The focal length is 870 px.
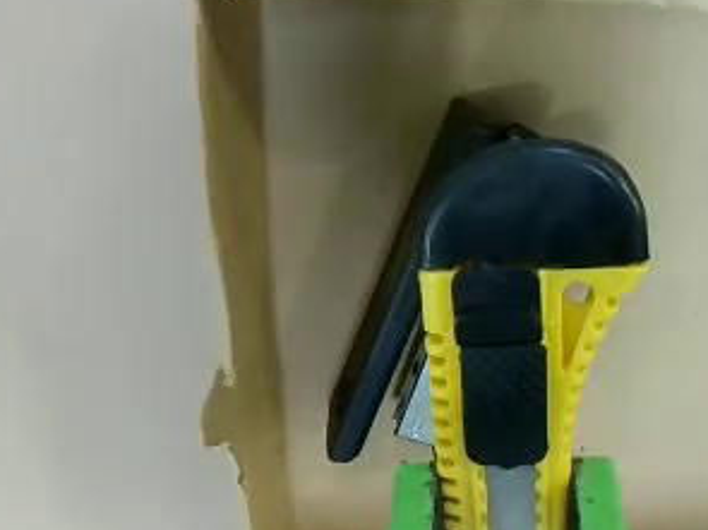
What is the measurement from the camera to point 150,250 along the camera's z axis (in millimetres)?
288

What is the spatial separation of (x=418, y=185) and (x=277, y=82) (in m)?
0.055

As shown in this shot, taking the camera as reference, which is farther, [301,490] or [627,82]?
[301,490]

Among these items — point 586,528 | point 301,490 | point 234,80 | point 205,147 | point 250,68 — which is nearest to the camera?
point 586,528

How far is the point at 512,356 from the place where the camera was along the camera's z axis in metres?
0.127

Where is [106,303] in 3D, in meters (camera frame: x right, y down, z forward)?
(-0.087, 0.013, 0.296)

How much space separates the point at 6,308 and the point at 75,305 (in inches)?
1.11

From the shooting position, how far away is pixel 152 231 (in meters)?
0.286

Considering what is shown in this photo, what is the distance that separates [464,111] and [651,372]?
0.384 feet

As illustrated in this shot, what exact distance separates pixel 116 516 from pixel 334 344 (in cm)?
12.1

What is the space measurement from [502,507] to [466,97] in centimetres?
15.9

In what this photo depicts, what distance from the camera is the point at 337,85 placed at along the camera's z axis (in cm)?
26.5

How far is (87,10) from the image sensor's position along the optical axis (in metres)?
0.260

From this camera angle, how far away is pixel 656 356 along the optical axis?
0.292 meters

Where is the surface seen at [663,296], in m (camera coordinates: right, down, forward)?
(0.106, 0.011, 0.284)

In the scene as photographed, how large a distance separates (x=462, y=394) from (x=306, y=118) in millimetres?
157

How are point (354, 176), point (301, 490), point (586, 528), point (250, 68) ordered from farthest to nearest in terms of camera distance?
point (301, 490) → point (354, 176) → point (250, 68) → point (586, 528)

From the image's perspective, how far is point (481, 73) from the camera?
0.855ft

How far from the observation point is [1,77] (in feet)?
0.883

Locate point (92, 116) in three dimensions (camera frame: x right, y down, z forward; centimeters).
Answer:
(-8.6, -4.8, 27.3)

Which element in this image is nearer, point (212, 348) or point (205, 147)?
point (205, 147)

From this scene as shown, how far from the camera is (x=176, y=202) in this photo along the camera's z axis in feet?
0.924

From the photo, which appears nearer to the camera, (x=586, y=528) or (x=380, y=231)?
(x=586, y=528)
